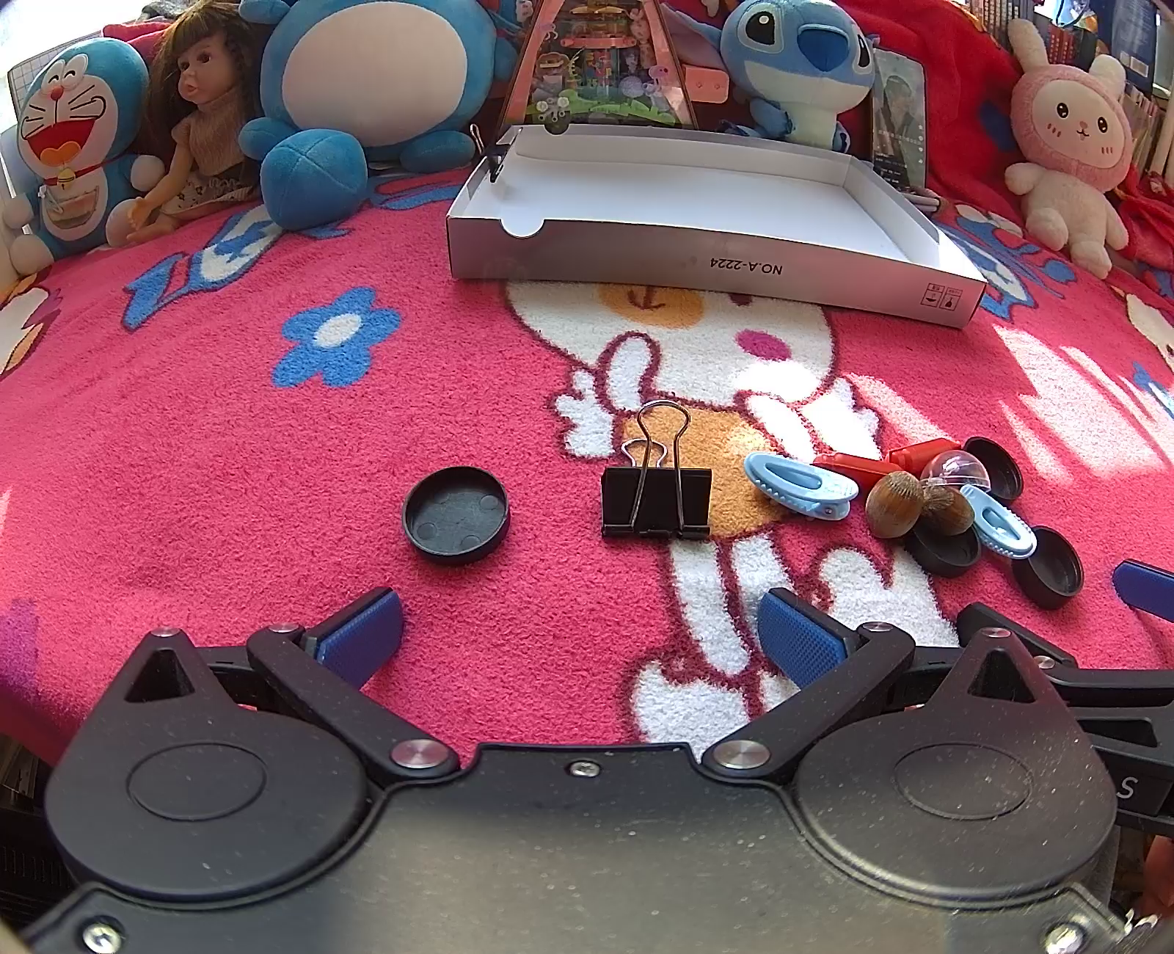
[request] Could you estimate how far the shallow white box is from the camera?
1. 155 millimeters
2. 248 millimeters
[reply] 2. 248 millimeters
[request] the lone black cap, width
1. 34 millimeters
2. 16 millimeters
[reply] 1. 34 millimeters
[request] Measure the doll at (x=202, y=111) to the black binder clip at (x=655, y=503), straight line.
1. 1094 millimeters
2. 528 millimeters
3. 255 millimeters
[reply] 2. 528 millimeters
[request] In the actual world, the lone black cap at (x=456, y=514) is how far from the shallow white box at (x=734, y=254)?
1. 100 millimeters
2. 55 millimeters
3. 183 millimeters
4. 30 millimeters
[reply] 3. 183 millimeters
